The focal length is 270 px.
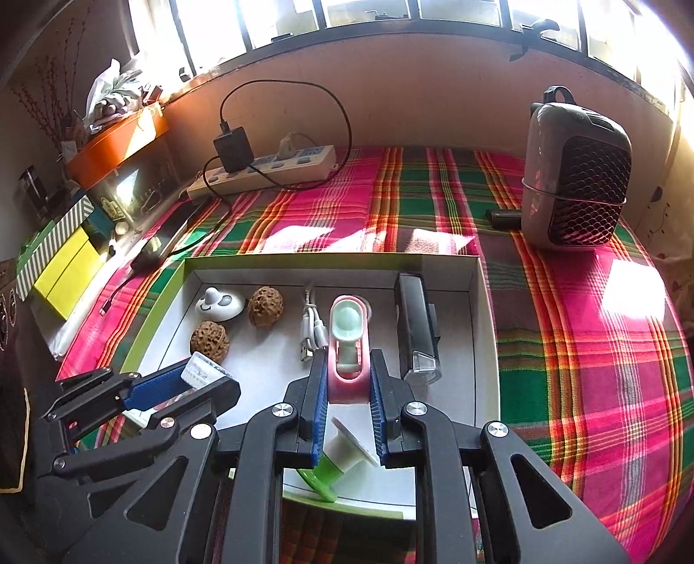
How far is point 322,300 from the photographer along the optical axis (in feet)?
0.644

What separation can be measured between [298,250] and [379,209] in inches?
3.78

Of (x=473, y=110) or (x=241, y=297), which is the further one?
(x=473, y=110)

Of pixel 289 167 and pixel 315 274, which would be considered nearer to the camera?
pixel 315 274

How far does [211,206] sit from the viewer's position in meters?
0.366

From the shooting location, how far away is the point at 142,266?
0.281 m

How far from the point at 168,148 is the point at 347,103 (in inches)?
15.79

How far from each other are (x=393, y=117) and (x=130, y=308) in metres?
0.457

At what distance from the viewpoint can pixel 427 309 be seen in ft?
0.488

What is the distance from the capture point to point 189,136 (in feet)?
1.403

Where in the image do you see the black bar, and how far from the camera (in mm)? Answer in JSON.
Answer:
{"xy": [417, 330], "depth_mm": 138}

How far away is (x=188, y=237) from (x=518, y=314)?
14.93 inches

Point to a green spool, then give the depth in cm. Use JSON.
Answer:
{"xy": [330, 468], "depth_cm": 10.1}

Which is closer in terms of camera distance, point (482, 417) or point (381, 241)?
point (482, 417)

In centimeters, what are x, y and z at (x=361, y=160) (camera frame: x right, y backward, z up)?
(2.4, -36.2, 19.3)

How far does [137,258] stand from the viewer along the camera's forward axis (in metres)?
0.288

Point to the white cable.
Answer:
[313, 332]

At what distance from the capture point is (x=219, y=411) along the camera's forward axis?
0.119 metres

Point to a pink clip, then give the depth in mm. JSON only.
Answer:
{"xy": [347, 347], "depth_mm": 113}

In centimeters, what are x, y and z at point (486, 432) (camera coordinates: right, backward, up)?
(4.2, -6.4, -4.2)

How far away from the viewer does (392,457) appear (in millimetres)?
66
